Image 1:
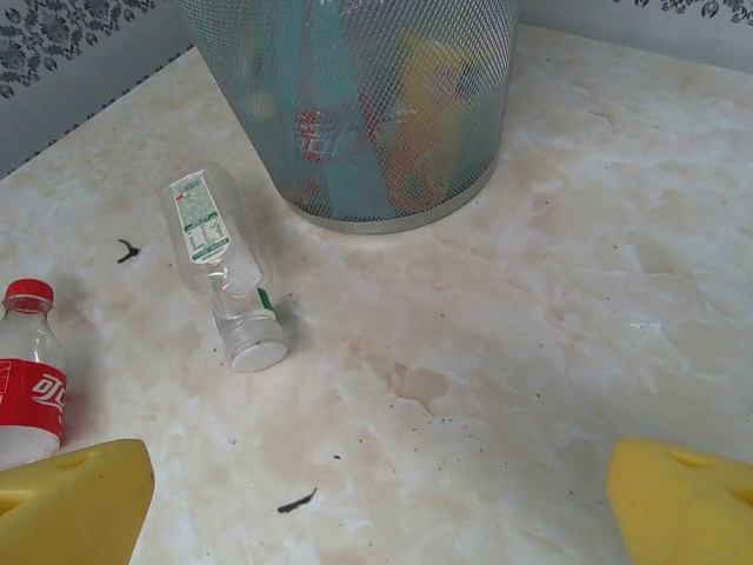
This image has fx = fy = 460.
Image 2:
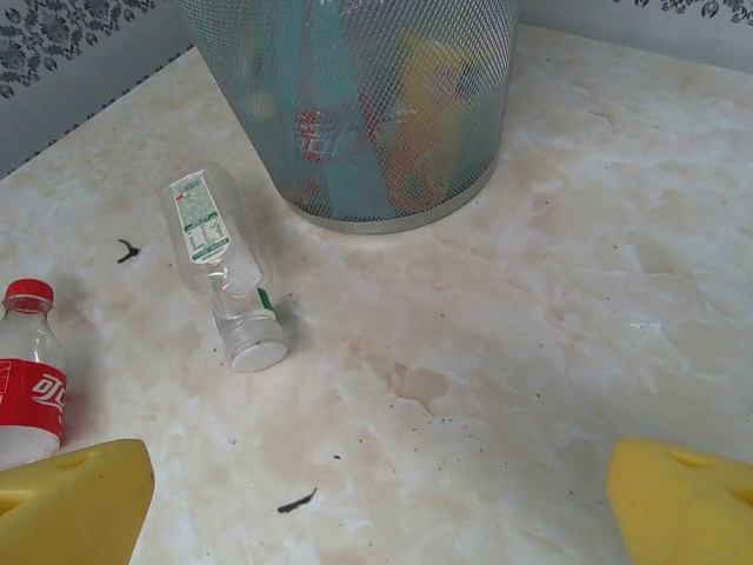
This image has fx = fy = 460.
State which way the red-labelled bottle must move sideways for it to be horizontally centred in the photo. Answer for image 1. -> right
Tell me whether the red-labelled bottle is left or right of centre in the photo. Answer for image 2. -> left
